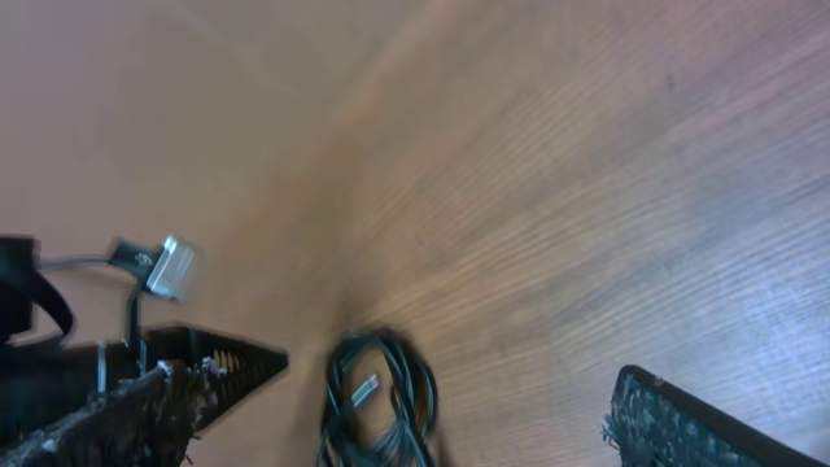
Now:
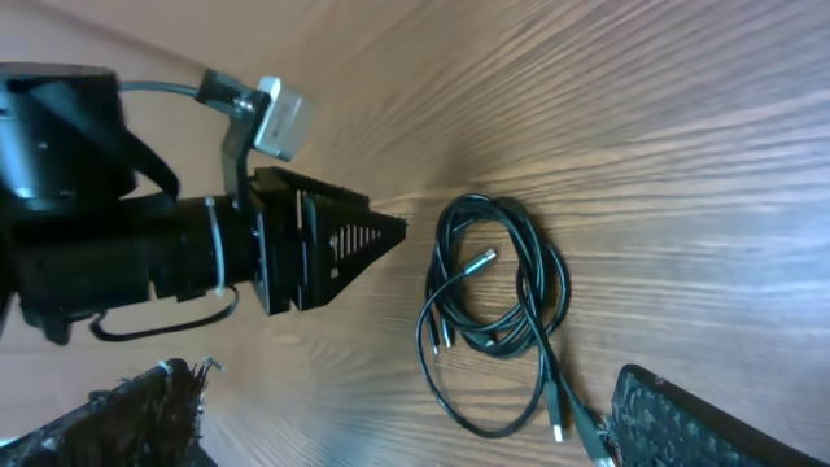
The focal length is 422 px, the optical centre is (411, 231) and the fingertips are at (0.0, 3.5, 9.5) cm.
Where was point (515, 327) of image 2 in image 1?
[396, 442]
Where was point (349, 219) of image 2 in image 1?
[230, 346]
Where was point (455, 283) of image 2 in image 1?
[347, 417]
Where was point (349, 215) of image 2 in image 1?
[230, 343]
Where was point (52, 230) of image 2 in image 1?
out of view
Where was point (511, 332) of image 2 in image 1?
[394, 448]
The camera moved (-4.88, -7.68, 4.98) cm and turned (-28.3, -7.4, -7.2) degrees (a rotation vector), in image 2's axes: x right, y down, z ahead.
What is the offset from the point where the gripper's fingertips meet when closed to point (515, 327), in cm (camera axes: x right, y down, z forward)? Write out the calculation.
In image 1: (396, 442)
Lens distortion: small
Without the rotation = (396, 442) rotated by (28.3, 7.4, 7.2) degrees = (439, 219)
Shift in y = 219 - 327 = -108 px
Pixels from centre = 219 - 231 = -12 px
Depth = (focal length · move down - pixels from centre · move ahead) / shift = (422 · (-7.68) - (-12) · 4.98) / (-108) = (-3240.96 - (-59.76)) / (-108) = -3181.2 / (-108) = 29.5 cm
Right of the camera = (x - centre x) · depth / focal length = (515 - 411) · 29.5 / 422 = 7.3 cm
Down from the camera = (y - centre y) · depth / focal length = (327 - 231) · 29.5 / 422 = 6.7 cm
Offset = (right, down, depth) - fingertips = (7.3, 6.7, 29.5) - (0.0, 3.5, 9.5) = (7.3, 3.2, 20.0) cm
Between the fingers? no
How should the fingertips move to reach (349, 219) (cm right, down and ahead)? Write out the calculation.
In image 1: (230, 346)
Lens distortion: small
Without the rotation = (230, 346) rotated by (28.3, 7.4, 7.2) degrees = (293, 114)
Shift in y = 114 - 219 = -105 px
Pixels from centre = 114 - 231 = -117 px
Depth = (focal length · move down - pixels from centre · move ahead) / shift = (422 · (-7.68) - (-117) · 4.98) / (-105) = (-3240.96 - (-582.66)) / (-105) = -2658.3 / (-105) = 25.3 cm
Right of the camera = (x - centre x) · depth / focal length = (349 - 411) · 25.3 / 422 = -3.7 cm
Down from the camera = (y - centre y) · depth / focal length = (219 - 231) · 25.3 / 422 = -0.7 cm
Offset = (right, down, depth) - fingertips = (-3.7, -0.7, 25.3) - (0.0, 3.5, 9.5) = (-3.7, -4.2, 15.8) cm
Between the fingers? no
